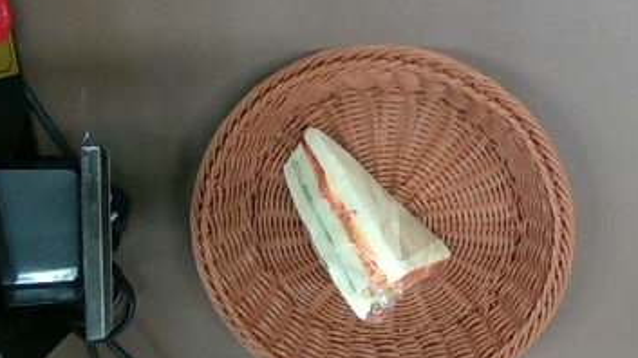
[INFO] required jaw opening for the sandwich: 69 millimeters
[INFO] farther of the sandwich and the basket: The basket
